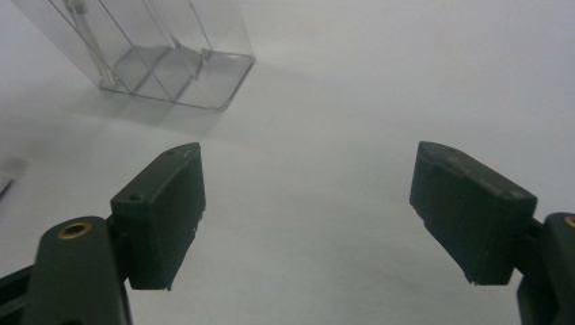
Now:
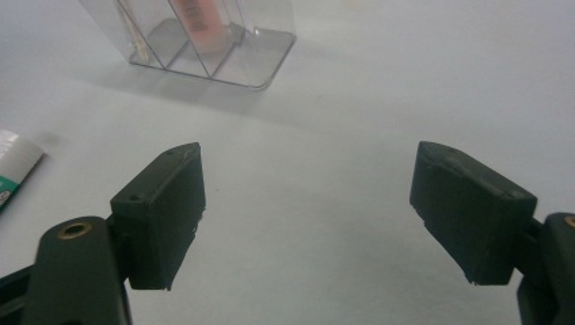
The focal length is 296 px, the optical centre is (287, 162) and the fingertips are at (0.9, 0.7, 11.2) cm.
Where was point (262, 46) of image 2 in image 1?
[221, 70]
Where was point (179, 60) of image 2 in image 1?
[145, 85]
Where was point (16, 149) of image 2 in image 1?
out of view
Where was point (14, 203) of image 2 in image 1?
out of view
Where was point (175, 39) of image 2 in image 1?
[138, 67]
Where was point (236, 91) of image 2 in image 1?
[197, 113]
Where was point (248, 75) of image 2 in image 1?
[209, 97]
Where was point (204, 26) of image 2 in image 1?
[166, 53]
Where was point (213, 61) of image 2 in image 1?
[176, 85]
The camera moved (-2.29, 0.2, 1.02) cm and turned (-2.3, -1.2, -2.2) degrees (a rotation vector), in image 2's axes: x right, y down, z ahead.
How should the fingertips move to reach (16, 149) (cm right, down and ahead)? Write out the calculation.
In image 1: out of view, so can't triangulate
Depth by eye ≈ 17.9 cm
Right of the camera = (x - centre x) × depth / focal length = (16 - 287) × 17.9 / 296 = -16.4 cm
Down from the camera = (y - centre y) × depth / focal length = (149 - 162) × 17.9 / 296 = -0.8 cm
From the fingertips = (right, down, depth) - fingertips = (-16.4, -0.8, 17.9) - (0.9, 0.7, 11.2) = (-17.3, -1.5, 6.7) cm
Is that point where the fingertips would close? no
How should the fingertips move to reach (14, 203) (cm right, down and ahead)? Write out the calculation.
In image 1: out of view, so can't triangulate
Depth by eye ≈ 17.9 cm
Right of the camera ≈ -16.7 cm
Down from the camera ≈ 2.5 cm
From the fingertips = (right, down, depth) - fingertips = (-16.7, 2.5, 17.9) - (0.9, 0.7, 11.2) = (-17.6, 1.8, 6.7) cm
Is that point where the fingertips would close? no
